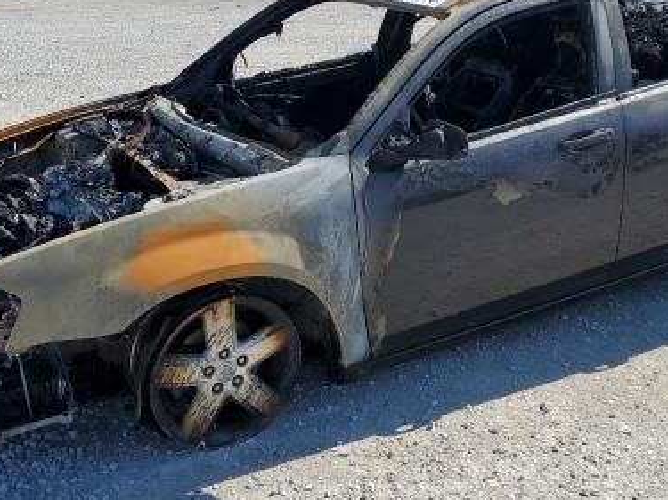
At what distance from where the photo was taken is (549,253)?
395 cm

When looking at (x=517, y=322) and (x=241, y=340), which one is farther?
(x=517, y=322)

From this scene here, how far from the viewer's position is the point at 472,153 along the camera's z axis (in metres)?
3.69

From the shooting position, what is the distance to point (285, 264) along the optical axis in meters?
3.41

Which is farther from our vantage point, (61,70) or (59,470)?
(61,70)

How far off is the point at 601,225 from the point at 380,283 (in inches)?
44.0

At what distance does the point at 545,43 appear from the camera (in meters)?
4.24

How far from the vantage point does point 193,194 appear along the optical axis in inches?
134

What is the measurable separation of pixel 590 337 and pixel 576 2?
1575 mm

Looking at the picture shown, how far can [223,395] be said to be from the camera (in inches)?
139

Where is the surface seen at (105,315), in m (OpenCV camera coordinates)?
(-0.80, 0.23, 3.20)

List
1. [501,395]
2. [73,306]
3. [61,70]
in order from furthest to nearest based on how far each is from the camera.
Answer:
[61,70] → [501,395] → [73,306]

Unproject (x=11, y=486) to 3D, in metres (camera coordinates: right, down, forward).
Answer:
(-1.19, 0.88, 3.39)

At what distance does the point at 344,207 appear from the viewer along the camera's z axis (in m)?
3.49

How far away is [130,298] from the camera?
321 cm

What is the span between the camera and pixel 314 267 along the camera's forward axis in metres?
3.48

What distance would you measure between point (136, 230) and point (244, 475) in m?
1.01

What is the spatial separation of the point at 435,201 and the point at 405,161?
0.23 metres

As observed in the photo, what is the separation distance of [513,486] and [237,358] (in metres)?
1.15

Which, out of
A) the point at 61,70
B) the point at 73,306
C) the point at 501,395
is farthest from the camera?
the point at 61,70

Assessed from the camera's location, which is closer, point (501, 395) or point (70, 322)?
point (70, 322)

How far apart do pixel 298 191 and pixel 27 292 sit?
1033 millimetres

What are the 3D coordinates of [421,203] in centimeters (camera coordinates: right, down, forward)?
(35, -19, 360)
